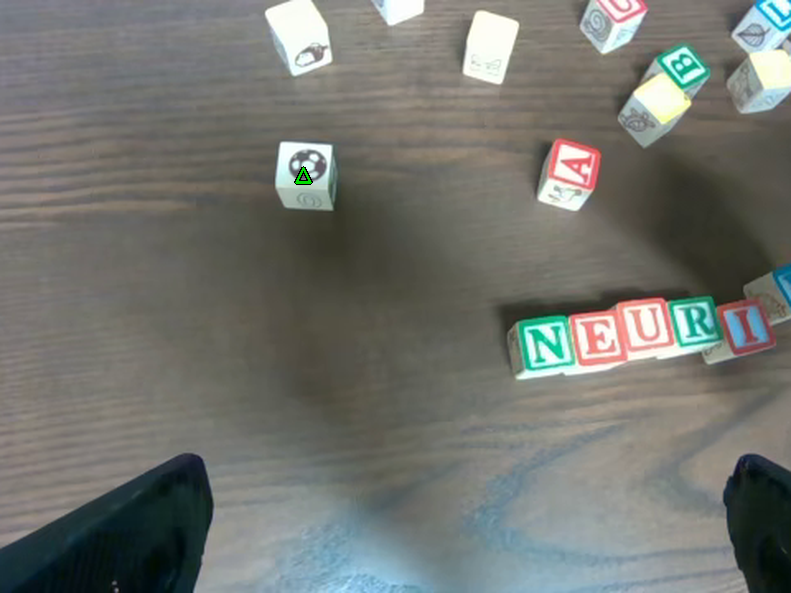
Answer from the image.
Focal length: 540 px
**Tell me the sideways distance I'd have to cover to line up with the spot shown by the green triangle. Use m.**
0.092 m to the left

